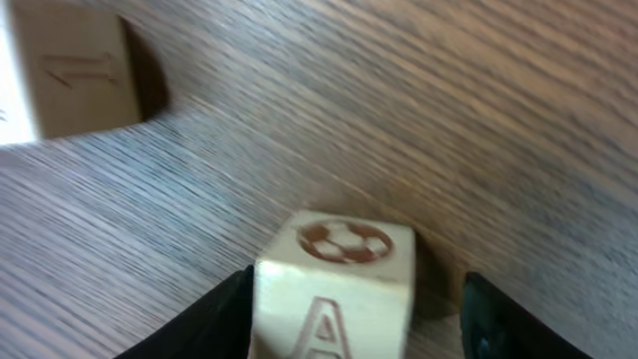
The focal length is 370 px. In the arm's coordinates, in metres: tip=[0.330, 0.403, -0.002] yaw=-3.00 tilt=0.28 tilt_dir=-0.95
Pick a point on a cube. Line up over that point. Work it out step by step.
Cube: pixel (333, 290)
Spot straight below the gripper: (357, 288)
Error right in the picture ≈ -0.001 m
Error up in the picture ≈ 0.013 m
Picture right, in the arm's axes = (cos(yaw), sin(yaw)) = (cos(-3.00), sin(-3.00)) = (-0.990, -0.141)
Picture up, in the arm's axes = (-sin(yaw), cos(yaw)) = (0.141, -0.990)
Move = error right × picture right + error up × picture up = -0.001 × (-0.990, -0.141) + 0.013 × (0.141, -0.990) = (0.003, -0.013) m
Target = tip + move = (0.330, 0.403) + (0.003, -0.013) = (0.333, 0.390) m
Distance to move = √(0.003² + (-0.013)²) = 0.013 m
Lined up to begin with (within 0.02 m)? 0.013 < 0.02, so yes
